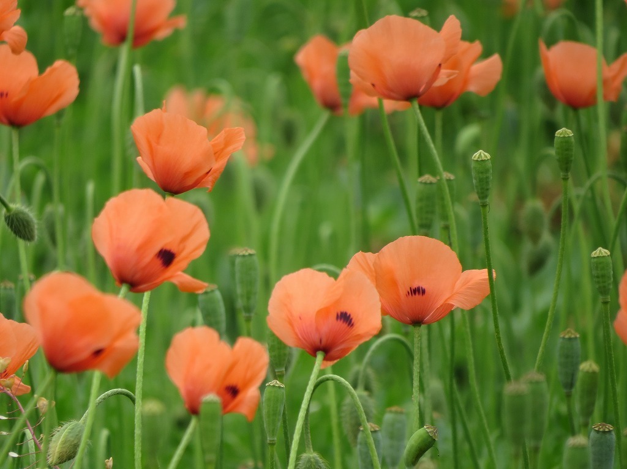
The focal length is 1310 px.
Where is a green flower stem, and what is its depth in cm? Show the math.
Pixel: (556, 276)
Edge pixels: (538, 370), (568, 178)
Span in pixels = √((568 - 538)² + (370 - 178)²) = 194 px
Physical span ≈ 7.6 cm
Depth = focal length · physical span / span in pixels = 1310 · 7.6 / 194 = 51.3 cm
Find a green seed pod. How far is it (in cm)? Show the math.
Pixel: (247, 280)
Edge pixels: (245, 248), (249, 320)
Span in pixels = √((249 - 245)² + (320 - 248)²) = 72 px
Physical span ≈ 3.0 cm
Depth = focal length · physical span / span in pixels = 1310 · 3.0 / 72 = 54.6 cm
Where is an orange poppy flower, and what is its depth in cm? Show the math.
Pixel: (421, 280)
Edge pixels: (348, 263), (488, 293)
Span in pixels = √((488 - 348)² + (293 - 263)²) = 143 px
Physical span ≈ 5.3 cm
Depth = focal length · physical span / span in pixels = 1310 · 5.3 / 143 = 48.6 cm
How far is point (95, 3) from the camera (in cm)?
68.1
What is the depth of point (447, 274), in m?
0.488
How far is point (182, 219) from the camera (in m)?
0.465
